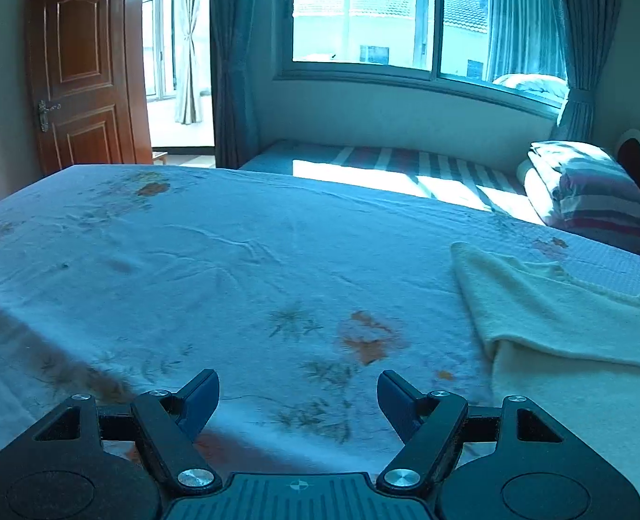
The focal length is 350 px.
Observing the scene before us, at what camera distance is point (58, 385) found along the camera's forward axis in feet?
0.664

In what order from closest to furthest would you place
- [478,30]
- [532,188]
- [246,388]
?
[246,388] < [532,188] < [478,30]

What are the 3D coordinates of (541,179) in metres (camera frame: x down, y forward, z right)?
(-0.375, 1.303, 0.978)

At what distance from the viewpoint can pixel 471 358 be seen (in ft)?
0.810

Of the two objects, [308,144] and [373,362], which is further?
[308,144]

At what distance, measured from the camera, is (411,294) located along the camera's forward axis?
1.035 feet

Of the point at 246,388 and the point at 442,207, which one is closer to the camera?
the point at 246,388

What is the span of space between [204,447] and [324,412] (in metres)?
0.079

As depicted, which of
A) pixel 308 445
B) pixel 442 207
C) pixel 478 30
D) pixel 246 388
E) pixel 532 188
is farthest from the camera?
pixel 478 30

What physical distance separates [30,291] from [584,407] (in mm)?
548

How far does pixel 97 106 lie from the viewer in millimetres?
1874

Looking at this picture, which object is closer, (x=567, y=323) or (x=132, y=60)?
(x=567, y=323)

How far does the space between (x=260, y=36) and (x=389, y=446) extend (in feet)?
7.005

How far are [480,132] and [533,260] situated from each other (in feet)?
5.321

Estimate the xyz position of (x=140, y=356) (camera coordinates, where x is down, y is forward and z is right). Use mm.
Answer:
(72, 235, -136)

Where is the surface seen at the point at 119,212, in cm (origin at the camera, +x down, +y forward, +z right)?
(-7.6, 45.9, -29.5)

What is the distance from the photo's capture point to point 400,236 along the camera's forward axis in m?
0.416

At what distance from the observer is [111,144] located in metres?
2.098

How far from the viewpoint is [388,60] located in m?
1.825

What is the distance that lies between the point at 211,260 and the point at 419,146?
177.5cm

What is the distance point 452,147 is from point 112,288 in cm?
189.9

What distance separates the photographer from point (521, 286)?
0.325 m

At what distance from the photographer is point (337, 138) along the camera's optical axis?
1.951m
